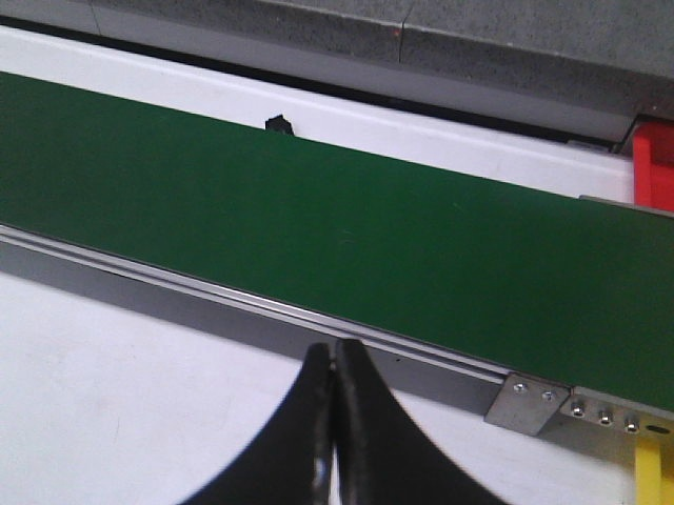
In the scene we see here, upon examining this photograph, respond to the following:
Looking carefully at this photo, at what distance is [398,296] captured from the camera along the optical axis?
0.32m

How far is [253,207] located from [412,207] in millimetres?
113

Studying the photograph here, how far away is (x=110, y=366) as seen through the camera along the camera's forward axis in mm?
366

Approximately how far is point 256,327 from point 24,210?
0.600ft

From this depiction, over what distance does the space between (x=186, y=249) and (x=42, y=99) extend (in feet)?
0.73

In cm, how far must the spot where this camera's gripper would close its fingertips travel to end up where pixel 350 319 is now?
19.5

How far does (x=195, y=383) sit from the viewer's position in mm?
359

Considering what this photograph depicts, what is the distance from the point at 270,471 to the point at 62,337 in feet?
1.21

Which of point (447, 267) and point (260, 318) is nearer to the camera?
point (447, 267)

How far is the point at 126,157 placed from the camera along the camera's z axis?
1.316 ft

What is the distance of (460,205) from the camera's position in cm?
36.9

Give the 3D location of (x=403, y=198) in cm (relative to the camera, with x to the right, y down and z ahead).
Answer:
(5.1, -3.0, 37.4)

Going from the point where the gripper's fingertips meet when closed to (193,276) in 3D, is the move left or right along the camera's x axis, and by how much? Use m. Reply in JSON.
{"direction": "left", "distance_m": 0.092}

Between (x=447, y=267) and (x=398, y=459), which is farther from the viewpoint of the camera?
(x=447, y=267)

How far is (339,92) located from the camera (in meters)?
0.57

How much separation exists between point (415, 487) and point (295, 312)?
0.847 feet

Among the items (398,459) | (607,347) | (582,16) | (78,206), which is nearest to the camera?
(398,459)

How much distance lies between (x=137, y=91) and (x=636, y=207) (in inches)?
19.51

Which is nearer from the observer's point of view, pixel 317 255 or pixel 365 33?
pixel 317 255

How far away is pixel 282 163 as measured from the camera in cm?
39.4

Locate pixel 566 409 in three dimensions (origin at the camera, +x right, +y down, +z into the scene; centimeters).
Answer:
(13.1, 9.6, 29.5)

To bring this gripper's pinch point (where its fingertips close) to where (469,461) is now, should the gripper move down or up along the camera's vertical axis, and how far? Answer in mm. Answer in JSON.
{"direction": "down", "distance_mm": 107}

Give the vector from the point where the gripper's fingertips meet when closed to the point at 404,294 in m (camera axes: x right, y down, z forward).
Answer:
(0.041, 0.002, 0.206)

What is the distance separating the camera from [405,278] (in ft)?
1.08

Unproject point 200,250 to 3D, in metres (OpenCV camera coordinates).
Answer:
(-0.088, 0.007, 0.342)

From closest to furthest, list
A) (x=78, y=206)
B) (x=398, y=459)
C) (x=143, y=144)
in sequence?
(x=398, y=459), (x=78, y=206), (x=143, y=144)

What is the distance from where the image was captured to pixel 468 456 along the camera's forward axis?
329 mm
